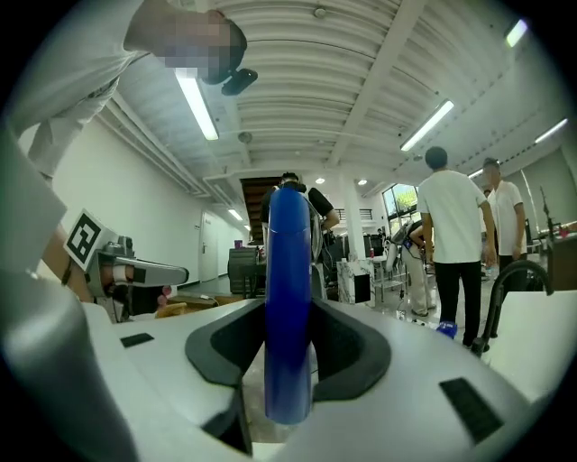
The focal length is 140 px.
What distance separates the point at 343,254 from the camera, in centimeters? 263.4 centimeters
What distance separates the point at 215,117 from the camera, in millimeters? 1441 millimeters
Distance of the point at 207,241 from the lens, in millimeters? 3592 millimeters
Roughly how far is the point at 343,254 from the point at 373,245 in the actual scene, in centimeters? 168.6 centimeters
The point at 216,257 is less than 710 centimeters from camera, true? Yes
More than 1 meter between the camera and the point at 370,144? Yes
